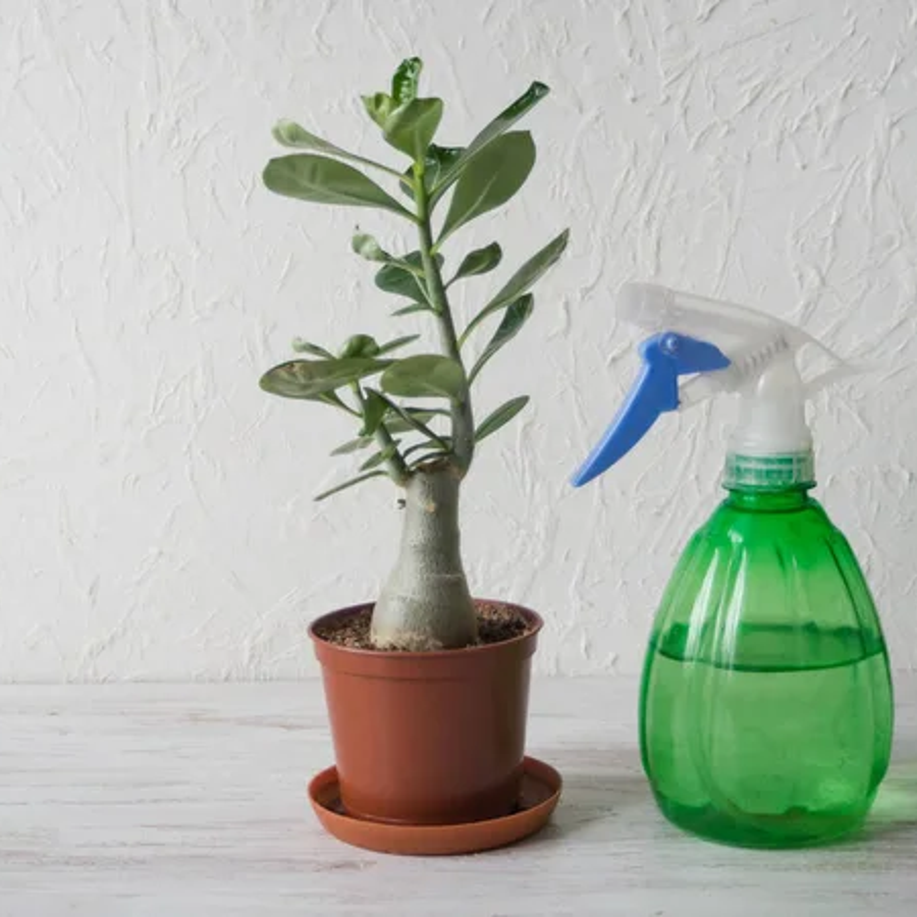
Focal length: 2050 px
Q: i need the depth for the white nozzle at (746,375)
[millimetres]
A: ~805mm
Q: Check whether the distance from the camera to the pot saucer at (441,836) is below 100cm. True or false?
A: True
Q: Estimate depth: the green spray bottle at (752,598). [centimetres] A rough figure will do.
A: ~80cm
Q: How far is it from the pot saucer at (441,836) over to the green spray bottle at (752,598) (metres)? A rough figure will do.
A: ~0.15m
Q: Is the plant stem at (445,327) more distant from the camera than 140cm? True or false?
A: False
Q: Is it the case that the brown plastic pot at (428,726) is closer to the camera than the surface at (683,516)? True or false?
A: True
